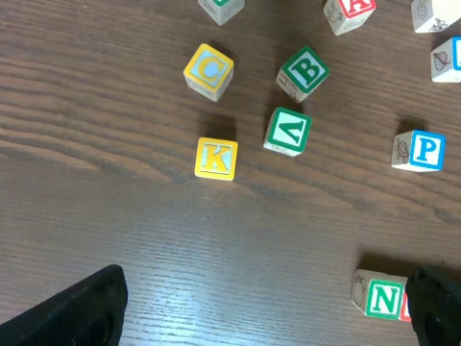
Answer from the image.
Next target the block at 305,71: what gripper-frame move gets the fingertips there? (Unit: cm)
That's 3.4 cm to the right, 3.5 cm up and 19.1 cm forward.
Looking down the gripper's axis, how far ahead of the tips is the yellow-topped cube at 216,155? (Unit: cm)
Something like 15.1 cm.
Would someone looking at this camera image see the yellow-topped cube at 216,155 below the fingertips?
No.
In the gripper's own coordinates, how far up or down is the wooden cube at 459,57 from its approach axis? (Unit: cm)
The up/down offset of the wooden cube at 459,57 from the tool axis, in the gripper's own frame, is 4.4 cm up.
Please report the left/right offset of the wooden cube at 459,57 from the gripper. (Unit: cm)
From here, 16.9 cm to the right.
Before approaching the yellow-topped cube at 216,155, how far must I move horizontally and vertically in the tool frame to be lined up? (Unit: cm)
The alignment correction needed for the yellow-topped cube at 216,155 in gripper coordinates is 3.6 cm to the left and 2.1 cm down.
